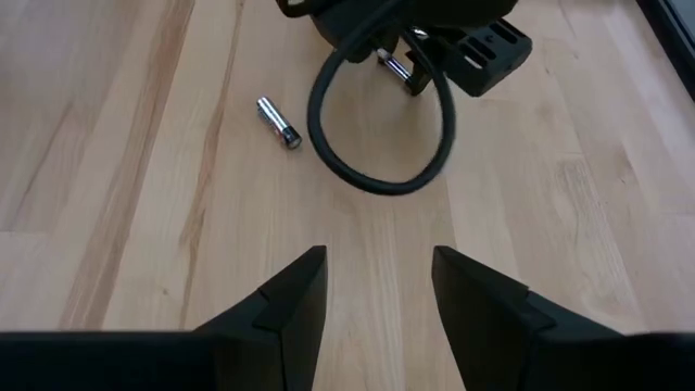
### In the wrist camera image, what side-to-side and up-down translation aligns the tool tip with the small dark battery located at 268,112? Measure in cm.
left 7.6, up 2.1

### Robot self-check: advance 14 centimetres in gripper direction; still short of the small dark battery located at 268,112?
yes

